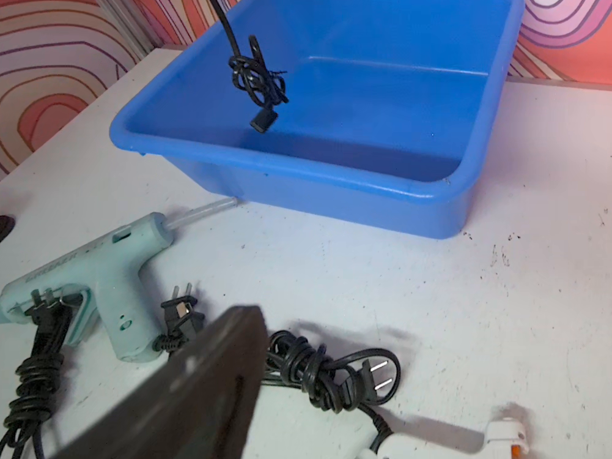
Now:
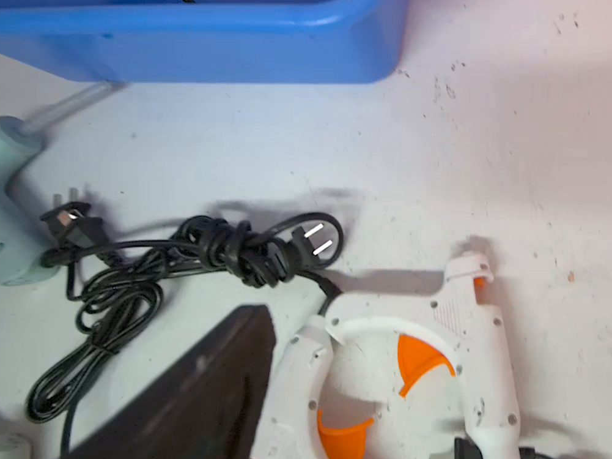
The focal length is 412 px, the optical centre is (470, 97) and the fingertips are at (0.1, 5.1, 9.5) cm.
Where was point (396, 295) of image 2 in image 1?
[441, 446]
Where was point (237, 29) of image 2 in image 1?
[363, 189]
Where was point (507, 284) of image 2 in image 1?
out of view
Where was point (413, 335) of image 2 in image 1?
out of view
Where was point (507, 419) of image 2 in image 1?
out of view
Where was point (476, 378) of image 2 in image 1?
out of view
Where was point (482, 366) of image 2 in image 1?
out of view
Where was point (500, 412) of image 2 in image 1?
out of view
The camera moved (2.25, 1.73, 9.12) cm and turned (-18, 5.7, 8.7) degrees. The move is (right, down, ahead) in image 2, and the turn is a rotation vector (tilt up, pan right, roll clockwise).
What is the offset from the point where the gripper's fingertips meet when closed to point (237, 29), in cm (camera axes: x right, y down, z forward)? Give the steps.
In image 1: (363, 189)
Lens distortion: small
With the camera's turn undone = (363, 189) rotated by (18, -5.7, -8.7) degrees = (327, 77)
Parallax in x = 327 − 237 = 90 px
Pixels from centre = 327 − 470 = -143 px
Depth = (focal length × move right − pixels from centre × move ahead) / parallax = (412 × 2.25 − (-143) × 9.12) / 90 = (927 − (-1304.16)) / 90 = 2231.16 / 90 = 24.8 cm
Right of the camera ≈ -14.0 cm
Down from the camera ≈ -3.8 cm
Offset = (right, down, depth) − fingertips = (-14.0, -3.8, 24.8) − (0.1, 5.1, 9.5) = (-14.1, -8.9, 15.3) cm
Is that point where the fingertips would close? no
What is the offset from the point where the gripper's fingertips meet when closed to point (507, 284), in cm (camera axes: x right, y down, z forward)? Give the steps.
In image 1: out of view, so can't triangulate
Estimated depth ≈ 28.1 cm
Right of the camera ≈ 2.5 cm
Down from the camera ≈ 12.0 cm
Offset = (right, down, depth) − fingertips = (2.5, 12.0, 28.1) − (0.1, 5.1, 9.5) = (2.4, 6.9, 18.6) cm
Is that point where the fingertips would close? no
